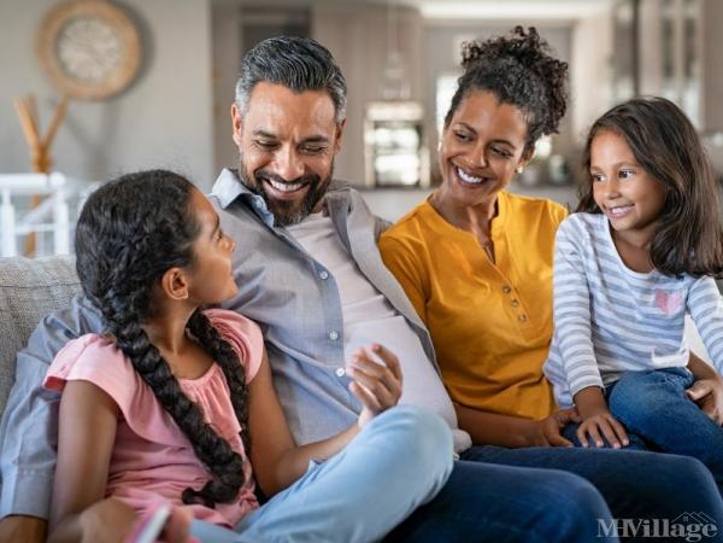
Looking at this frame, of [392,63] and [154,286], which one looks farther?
[392,63]

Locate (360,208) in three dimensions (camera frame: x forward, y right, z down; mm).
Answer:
(1974, -1, -124)

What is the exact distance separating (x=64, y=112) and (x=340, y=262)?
511 centimetres

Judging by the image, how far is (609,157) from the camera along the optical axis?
1.83 m

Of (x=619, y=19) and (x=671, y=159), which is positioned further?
(x=619, y=19)

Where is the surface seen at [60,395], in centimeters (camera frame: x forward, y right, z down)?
(143, -43, 18)

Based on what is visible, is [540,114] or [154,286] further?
[540,114]

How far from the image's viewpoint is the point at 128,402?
54.4 inches

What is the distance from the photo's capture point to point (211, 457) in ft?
4.69

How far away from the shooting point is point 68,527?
125 cm

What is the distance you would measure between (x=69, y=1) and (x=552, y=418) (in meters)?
5.55

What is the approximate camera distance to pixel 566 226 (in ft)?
6.32

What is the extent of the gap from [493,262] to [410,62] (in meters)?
6.81

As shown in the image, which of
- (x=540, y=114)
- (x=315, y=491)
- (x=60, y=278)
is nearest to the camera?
(x=315, y=491)

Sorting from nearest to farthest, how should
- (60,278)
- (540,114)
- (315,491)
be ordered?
(315,491) → (60,278) → (540,114)

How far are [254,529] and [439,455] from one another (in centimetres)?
26

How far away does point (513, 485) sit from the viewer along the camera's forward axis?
1357 mm

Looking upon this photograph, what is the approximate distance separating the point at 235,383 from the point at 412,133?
7.08m

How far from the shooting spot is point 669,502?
1.45 m

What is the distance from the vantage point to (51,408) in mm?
1412

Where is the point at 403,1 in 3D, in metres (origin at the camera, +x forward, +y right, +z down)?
(8.27, 0.34, -2.22)

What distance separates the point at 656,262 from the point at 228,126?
693cm

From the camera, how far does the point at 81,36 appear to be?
6512mm
